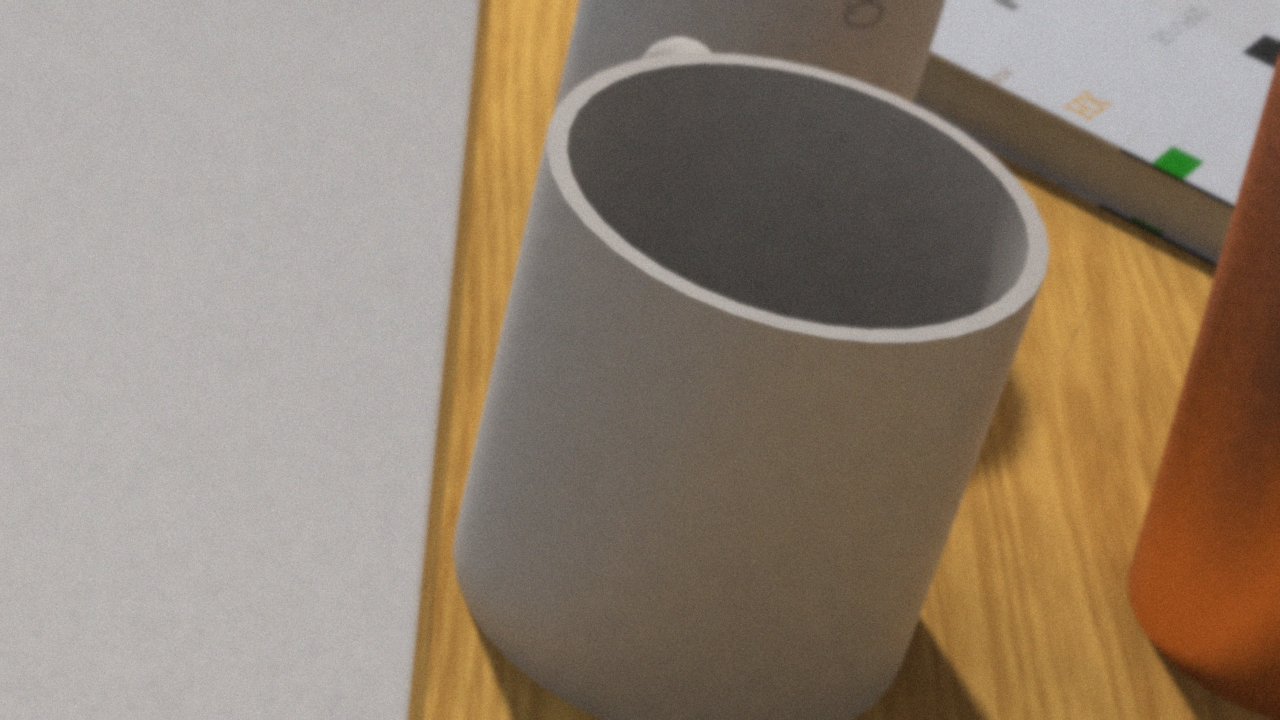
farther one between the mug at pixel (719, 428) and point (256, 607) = point (256, 607)
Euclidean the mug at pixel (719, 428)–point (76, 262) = 64.0 inches
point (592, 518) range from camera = 15.1 inches
